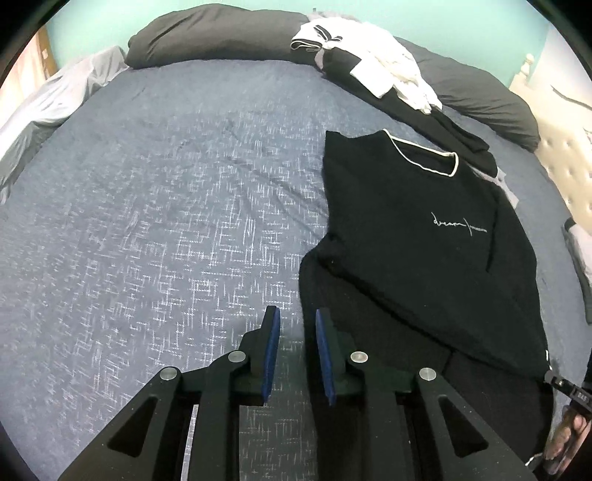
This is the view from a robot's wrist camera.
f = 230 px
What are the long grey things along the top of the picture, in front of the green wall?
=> Grey pillows
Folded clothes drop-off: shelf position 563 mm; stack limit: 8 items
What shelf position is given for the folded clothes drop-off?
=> The shelf position for the folded clothes drop-off is 563 mm.
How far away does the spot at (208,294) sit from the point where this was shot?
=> About 18.9 cm
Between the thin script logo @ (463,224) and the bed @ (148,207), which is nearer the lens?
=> The bed
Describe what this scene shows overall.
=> A bed with a blue-grey patterned cover has dark clothes laid out on it, including a black top with white trim at the neck. A pile of black and white clothing rests near the grey pillows at the far end. The dark jaws of a gripper reach in from the bottom of the picture.
